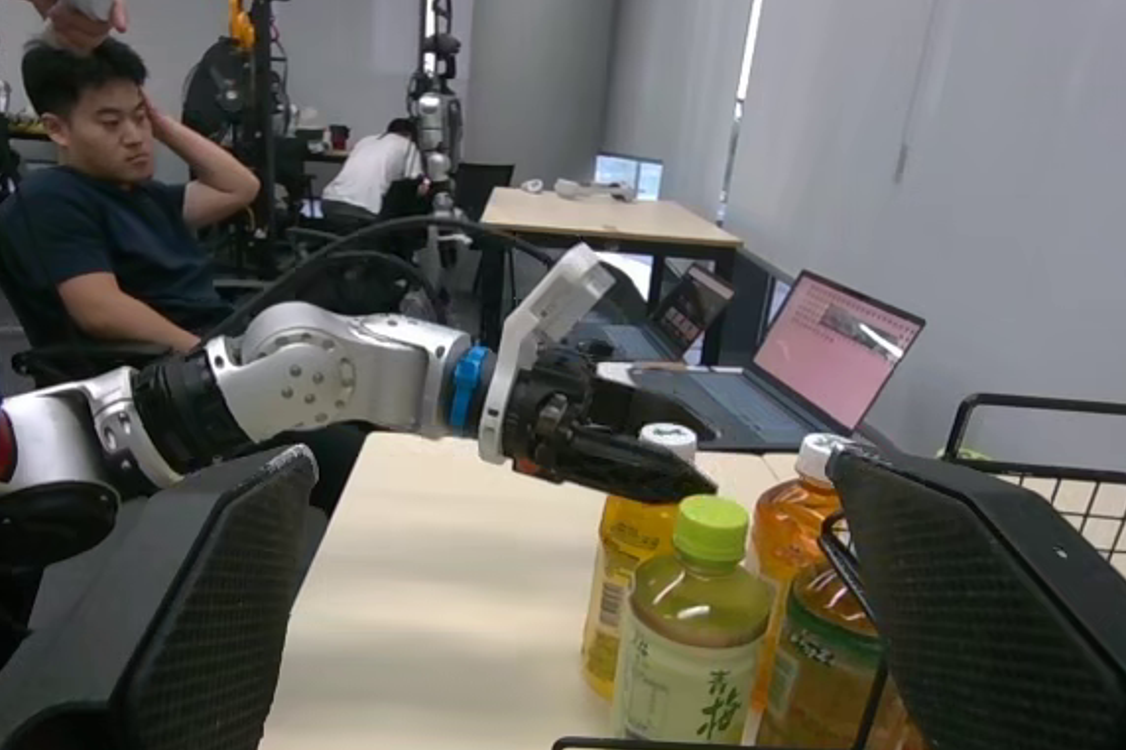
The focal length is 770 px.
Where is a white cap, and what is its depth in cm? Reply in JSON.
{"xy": [676, 437], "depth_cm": 37.8}
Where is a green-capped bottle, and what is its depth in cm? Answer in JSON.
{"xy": [697, 611], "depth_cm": 31.9}
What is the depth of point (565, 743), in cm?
29.5
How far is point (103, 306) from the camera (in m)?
1.184
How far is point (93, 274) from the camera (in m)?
1.180
